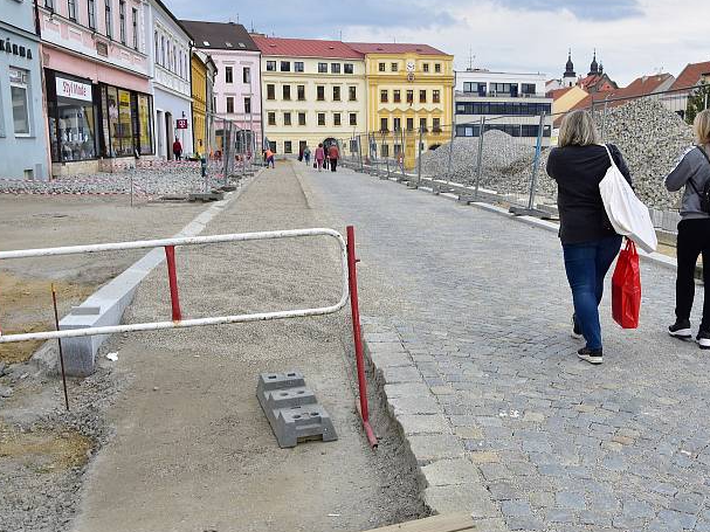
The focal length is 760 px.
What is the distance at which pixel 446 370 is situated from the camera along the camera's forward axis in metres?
5.22

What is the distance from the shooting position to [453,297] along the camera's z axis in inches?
303

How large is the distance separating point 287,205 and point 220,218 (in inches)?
141

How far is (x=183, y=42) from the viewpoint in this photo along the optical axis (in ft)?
169

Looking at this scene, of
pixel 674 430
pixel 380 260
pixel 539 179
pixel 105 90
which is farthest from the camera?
pixel 105 90

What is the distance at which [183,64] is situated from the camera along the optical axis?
51.7 m

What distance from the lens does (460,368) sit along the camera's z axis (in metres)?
5.25

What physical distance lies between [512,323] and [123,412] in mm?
3290

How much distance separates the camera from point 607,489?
11.3 ft

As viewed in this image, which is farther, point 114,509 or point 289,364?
point 289,364

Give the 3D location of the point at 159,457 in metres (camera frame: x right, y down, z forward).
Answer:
(-1.08, 1.06, 4.26)

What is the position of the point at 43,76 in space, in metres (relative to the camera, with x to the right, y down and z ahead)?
(-9.70, -5.92, 24.56)

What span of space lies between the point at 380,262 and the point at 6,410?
5.67 meters

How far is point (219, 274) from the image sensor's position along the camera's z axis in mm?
8314

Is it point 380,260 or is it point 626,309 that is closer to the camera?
point 626,309

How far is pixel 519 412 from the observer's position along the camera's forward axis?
4398 millimetres

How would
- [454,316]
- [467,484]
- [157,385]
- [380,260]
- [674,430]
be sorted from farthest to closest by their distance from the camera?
[380,260], [454,316], [157,385], [674,430], [467,484]

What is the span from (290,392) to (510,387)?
1401 millimetres

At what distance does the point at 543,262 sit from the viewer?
10034 millimetres

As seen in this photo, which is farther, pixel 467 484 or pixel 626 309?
pixel 626 309

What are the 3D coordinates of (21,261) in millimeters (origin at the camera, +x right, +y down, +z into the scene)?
(-4145, -55, 9759)

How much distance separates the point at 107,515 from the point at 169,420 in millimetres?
1124

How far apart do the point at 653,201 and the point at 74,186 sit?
1587 centimetres
